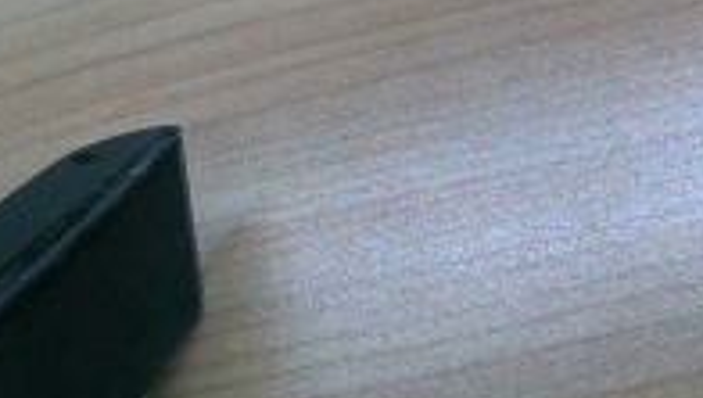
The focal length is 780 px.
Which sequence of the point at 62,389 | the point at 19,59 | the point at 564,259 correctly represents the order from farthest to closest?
the point at 19,59, the point at 564,259, the point at 62,389

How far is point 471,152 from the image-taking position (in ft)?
0.34

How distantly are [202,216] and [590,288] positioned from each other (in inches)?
2.00

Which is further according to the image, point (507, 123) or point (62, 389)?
point (507, 123)

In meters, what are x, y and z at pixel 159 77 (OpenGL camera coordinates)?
(-0.026, 0.018, -0.116)

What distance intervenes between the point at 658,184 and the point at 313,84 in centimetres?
4.9

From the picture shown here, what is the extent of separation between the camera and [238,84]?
0.11m

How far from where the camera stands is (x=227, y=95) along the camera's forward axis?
113 mm

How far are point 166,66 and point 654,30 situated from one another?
7.0 cm

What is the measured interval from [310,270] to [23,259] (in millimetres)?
40

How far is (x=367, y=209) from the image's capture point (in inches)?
4.06

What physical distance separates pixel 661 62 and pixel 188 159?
0.216ft

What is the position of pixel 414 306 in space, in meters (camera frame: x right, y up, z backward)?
(0.008, -0.013, -0.098)

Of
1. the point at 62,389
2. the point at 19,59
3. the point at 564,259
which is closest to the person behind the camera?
the point at 62,389

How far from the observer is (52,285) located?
0.225 feet

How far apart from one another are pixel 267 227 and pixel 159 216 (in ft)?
0.08

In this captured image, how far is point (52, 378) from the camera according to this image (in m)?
0.07

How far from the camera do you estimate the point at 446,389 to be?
0.307 feet

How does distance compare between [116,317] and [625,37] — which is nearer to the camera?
[116,317]

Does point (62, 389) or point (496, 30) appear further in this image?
point (496, 30)

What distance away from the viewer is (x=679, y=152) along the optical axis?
0.319 ft

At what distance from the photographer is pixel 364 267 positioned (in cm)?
10.1

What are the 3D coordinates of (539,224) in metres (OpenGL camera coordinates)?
(0.024, -0.003, -0.098)
